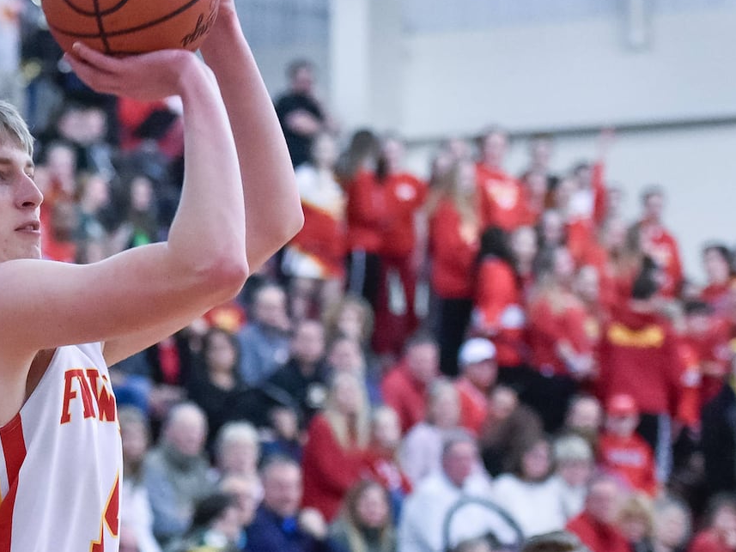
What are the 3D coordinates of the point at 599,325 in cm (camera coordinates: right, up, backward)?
(176, -38, -1257)

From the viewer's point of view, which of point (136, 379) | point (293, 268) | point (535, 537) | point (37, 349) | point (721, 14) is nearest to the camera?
point (37, 349)

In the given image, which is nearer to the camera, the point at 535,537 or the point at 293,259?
the point at 535,537

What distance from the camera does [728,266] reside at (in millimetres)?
14342

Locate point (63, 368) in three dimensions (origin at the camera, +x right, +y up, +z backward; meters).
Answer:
(-0.53, -0.16, -2.88)

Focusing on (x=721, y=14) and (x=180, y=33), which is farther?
(x=721, y=14)

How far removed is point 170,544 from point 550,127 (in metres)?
11.9

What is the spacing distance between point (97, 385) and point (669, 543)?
7.56 m

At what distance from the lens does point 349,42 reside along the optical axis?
64.3ft

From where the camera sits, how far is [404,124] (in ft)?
66.5

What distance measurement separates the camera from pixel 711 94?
18.8 meters

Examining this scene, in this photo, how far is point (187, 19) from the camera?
2.95m

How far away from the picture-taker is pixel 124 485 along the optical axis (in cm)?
862

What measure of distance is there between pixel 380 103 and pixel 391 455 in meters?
10.2

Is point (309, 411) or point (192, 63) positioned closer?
point (192, 63)

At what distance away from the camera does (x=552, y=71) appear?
64.6 ft

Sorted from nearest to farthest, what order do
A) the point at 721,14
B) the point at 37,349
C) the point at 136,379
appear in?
1. the point at 37,349
2. the point at 136,379
3. the point at 721,14

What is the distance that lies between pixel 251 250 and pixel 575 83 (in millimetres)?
16713

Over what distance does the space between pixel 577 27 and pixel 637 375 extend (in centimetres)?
840

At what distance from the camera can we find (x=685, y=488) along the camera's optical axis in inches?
467

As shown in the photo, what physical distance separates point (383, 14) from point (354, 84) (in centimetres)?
106

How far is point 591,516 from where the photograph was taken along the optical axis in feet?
31.2

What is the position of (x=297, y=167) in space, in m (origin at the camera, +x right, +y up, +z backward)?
(-0.57, 0.88, -13.42)
